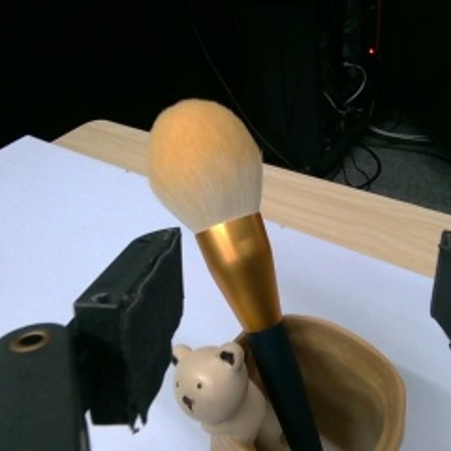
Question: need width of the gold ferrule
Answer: Something like 2.2 cm.

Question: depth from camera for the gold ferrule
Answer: Its depth is about 15.7 cm.

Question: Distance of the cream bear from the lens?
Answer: Around 13.9 cm.

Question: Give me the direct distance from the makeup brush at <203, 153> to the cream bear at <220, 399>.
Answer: It comes to 8.6 cm.

